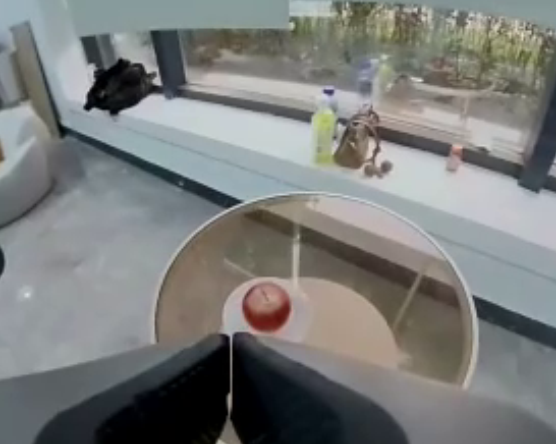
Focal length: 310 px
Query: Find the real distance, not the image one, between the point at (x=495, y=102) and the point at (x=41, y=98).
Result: 3.32m
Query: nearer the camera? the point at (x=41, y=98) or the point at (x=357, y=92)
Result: the point at (x=357, y=92)
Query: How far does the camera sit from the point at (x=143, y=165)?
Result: 1.92m
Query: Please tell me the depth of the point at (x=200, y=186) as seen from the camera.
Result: 1.68m
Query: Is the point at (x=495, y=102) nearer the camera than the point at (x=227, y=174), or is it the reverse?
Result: the point at (x=495, y=102)
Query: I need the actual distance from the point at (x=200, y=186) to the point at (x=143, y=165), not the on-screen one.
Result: 0.56m
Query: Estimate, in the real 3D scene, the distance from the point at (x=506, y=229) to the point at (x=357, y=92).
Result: 0.86m
